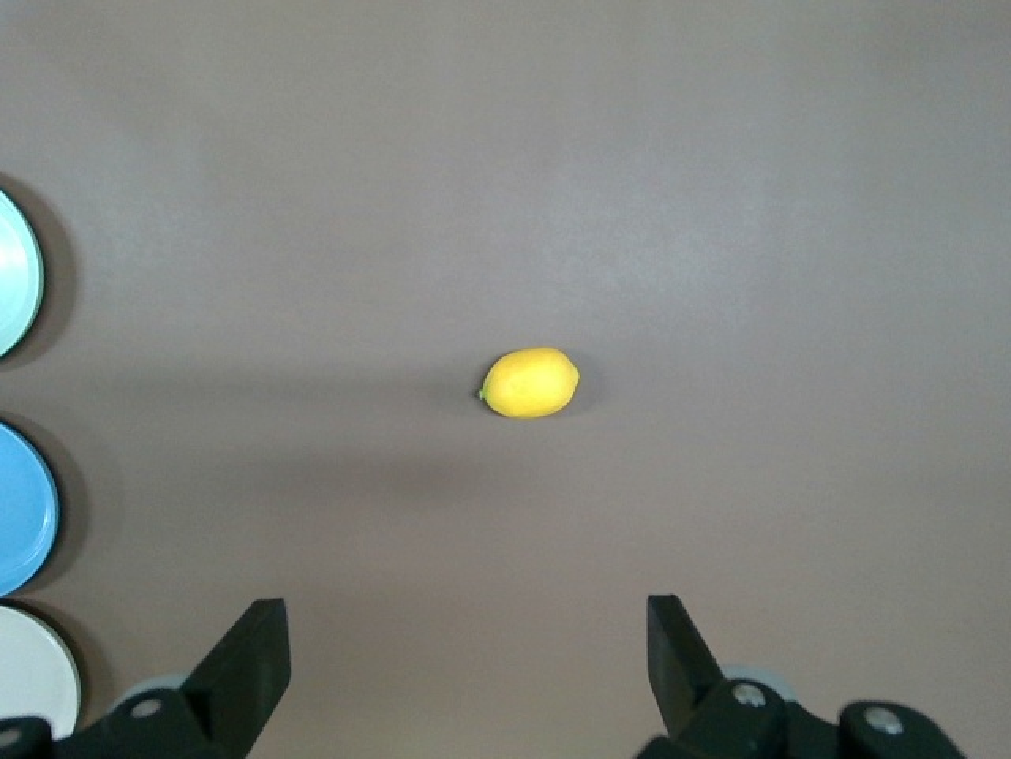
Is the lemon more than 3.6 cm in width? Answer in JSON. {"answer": true}
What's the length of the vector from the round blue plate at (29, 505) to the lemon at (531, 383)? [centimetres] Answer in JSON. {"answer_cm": 50.8}
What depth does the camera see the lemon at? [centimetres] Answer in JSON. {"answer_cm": 53.2}
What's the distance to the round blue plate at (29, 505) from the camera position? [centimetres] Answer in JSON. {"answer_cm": 59.4}
